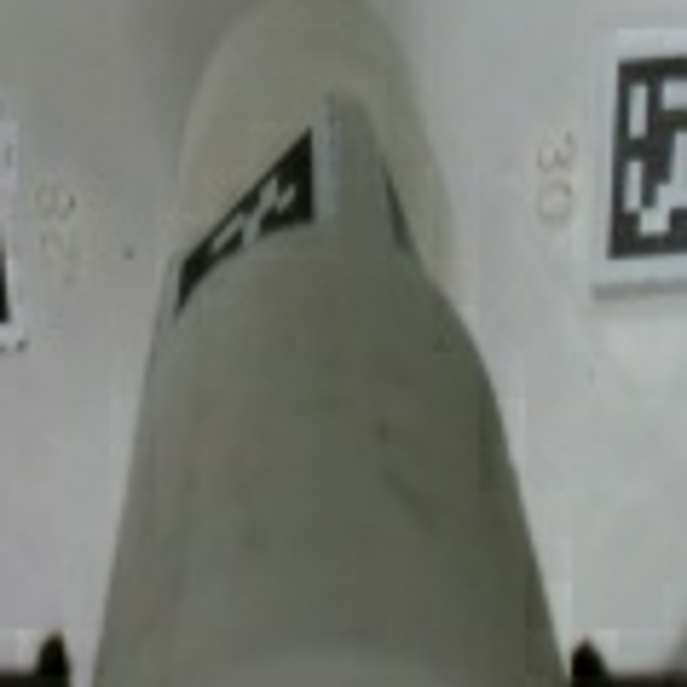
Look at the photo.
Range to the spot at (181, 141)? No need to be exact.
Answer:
15 centimeters.
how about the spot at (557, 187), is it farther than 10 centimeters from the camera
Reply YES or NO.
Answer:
YES.
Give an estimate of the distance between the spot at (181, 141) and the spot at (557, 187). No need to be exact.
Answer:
6 centimeters.
